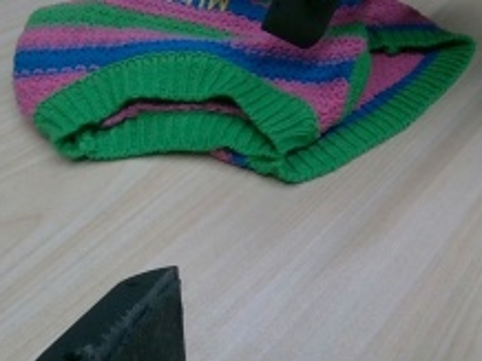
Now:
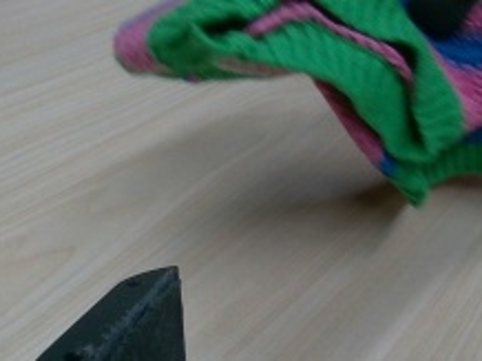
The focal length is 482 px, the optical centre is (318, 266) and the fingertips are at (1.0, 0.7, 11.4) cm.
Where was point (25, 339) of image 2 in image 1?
out of view
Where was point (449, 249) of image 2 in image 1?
[451, 207]
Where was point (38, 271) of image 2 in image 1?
[3, 241]
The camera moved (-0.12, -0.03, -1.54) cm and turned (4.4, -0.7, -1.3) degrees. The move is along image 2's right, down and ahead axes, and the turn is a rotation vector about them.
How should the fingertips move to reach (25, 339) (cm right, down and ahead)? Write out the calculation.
In image 1: out of view, so can't triangulate
Depth ≈ 17.1 cm
Right of the camera = (x - centre x) * depth / focal length = (25 - 318) * 17.1 / 482 = -10.4 cm
Down from the camera = (y - centre y) * depth / focal length = (339 - 266) * 17.1 / 482 = 2.6 cm
Offset = (right, down, depth) - fingertips = (-10.4, 2.6, 17.1) - (1.0, 0.7, 11.4) = (-11.4, 1.9, 5.7) cm
Between the fingers? no
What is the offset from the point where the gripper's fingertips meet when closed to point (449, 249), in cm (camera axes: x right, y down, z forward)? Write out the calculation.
In image 1: (451, 207)
Lens distortion: small
Without the rotation = (451, 207) rotated by (-4.4, 0.7, 1.3) degrees = (457, 247)
Shift in x = 457 - 449 = 8 px, too small to triangulate
Depth ≈ 21.3 cm
Right of the camera = (x - centre x) * depth / focal length = (449 - 318) * 21.3 / 482 = 5.8 cm
Down from the camera = (y - centre y) * depth / focal length = (249 - 266) * 21.3 / 482 = -0.8 cm
Offset = (right, down, depth) - fingertips = (5.8, -0.8, 21.3) - (1.0, 0.7, 11.4) = (4.8, -1.5, 9.9) cm
Between the fingers? no
